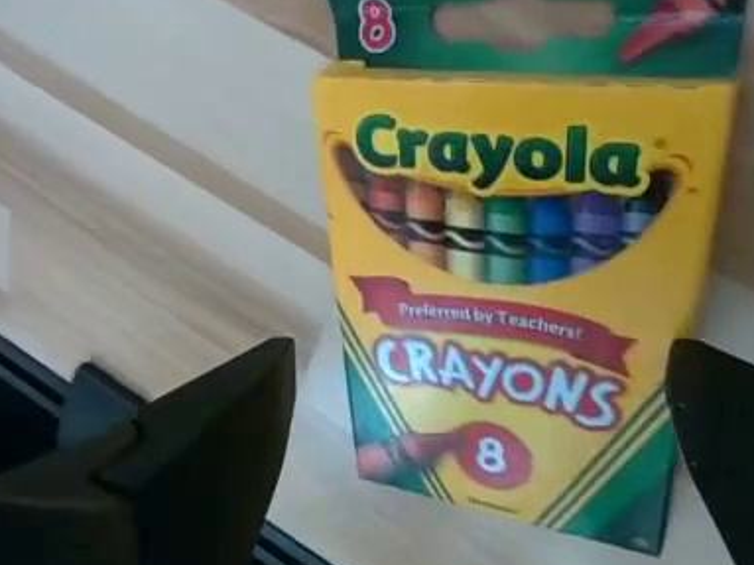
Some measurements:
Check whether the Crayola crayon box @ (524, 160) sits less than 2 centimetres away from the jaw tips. No.
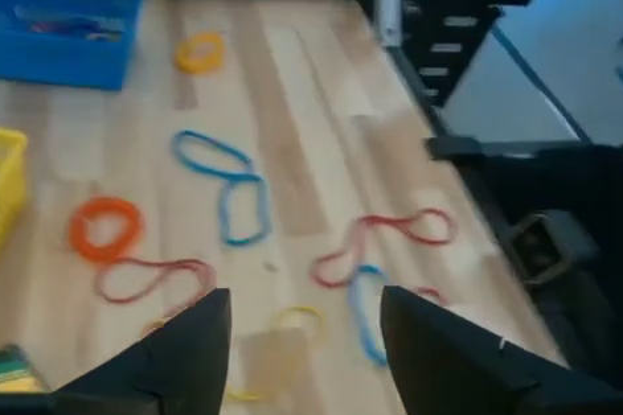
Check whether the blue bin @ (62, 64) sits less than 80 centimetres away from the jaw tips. Yes.
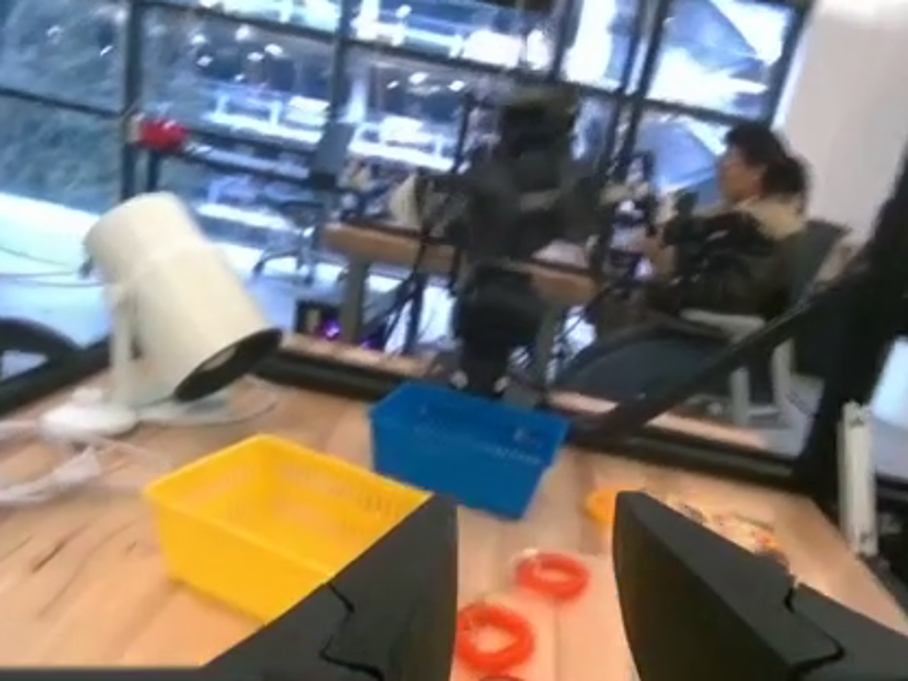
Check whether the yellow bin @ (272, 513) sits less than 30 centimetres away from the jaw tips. No.
